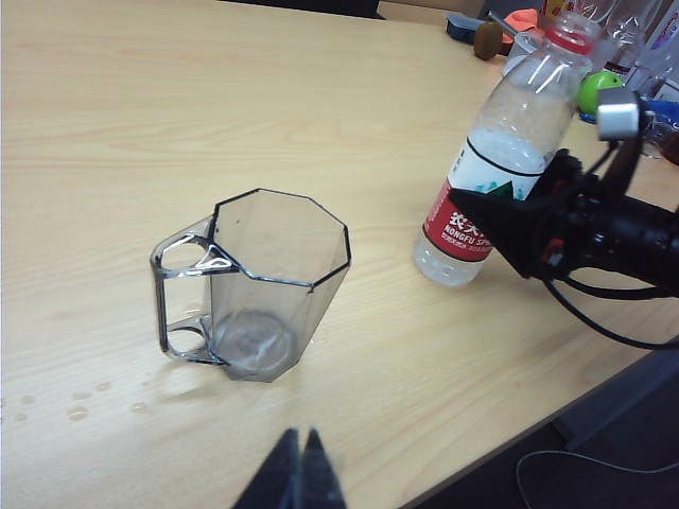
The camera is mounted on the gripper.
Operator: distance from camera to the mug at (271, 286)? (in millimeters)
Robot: 248 mm
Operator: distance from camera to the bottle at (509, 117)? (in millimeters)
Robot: 347 mm
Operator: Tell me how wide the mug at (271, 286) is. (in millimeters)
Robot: 98 mm
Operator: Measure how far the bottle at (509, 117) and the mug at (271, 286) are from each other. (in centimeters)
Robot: 21.8 cm
